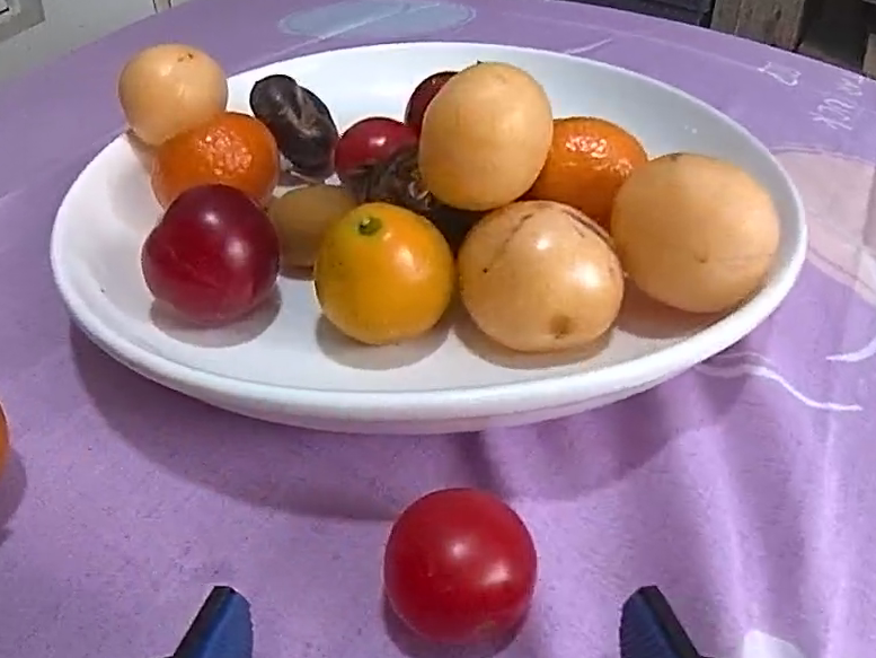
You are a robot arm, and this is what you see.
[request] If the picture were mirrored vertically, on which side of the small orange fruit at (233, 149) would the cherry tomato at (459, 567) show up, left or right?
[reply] right
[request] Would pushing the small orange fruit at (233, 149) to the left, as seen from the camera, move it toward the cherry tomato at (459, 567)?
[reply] no
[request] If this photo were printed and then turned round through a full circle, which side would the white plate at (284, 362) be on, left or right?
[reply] left
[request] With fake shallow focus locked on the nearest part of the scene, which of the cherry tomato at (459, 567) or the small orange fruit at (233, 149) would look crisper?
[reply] the cherry tomato
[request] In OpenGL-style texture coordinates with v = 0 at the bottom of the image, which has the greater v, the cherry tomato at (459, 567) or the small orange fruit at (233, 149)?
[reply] the small orange fruit
